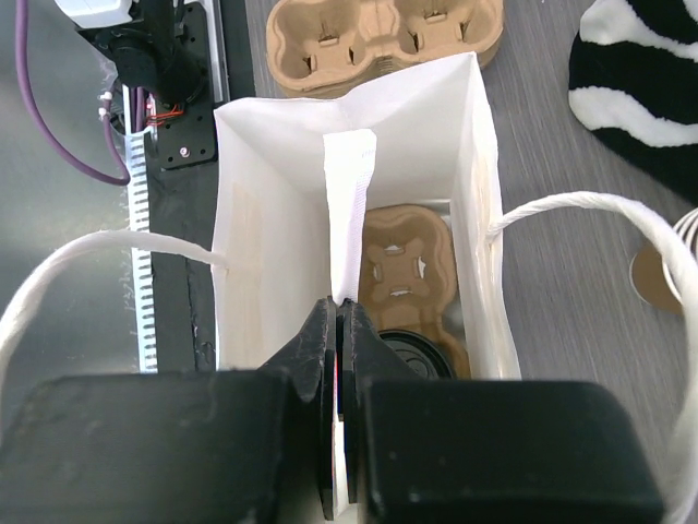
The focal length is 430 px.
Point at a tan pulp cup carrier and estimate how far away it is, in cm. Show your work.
Pixel: (328, 46)
Edges: (267, 49), (496, 49)
Size in pixels = 496 - 267 = 229 px
Real size ≈ 20.7 cm
Distance = focal length × real size / size in pixels = 430 × 20.7 / 229 = 38.9 cm
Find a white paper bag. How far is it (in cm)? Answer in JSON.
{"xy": [428, 114], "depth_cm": 18.9}
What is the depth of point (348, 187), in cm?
12.5
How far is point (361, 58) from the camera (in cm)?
40.1
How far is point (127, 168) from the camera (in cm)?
48.8
